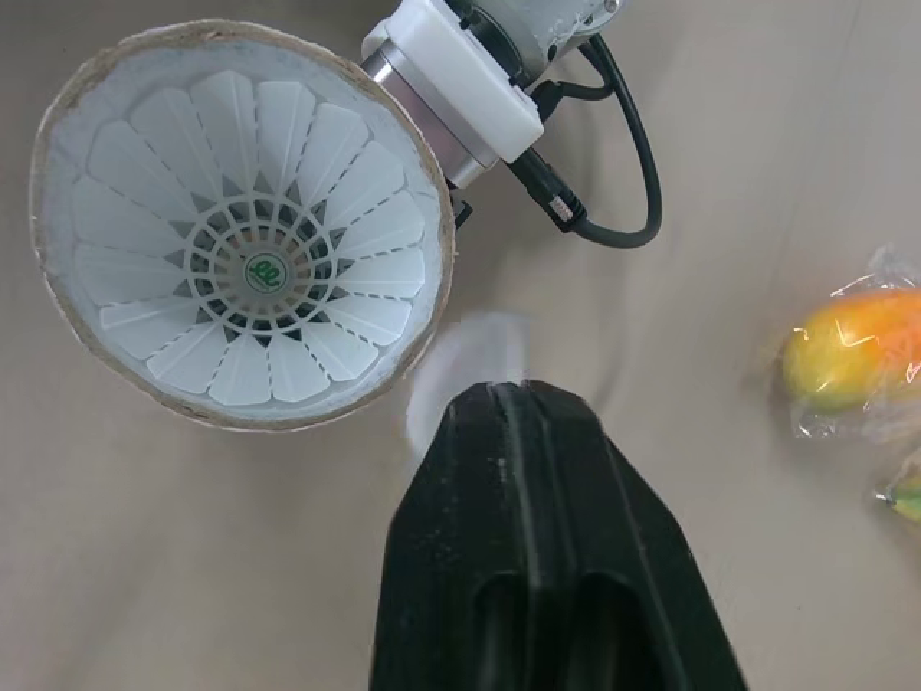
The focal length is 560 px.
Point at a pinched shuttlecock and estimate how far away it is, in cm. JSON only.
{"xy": [241, 215], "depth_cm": 11.4}
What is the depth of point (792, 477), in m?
0.35
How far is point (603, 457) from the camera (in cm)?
7.0
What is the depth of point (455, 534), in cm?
5.9
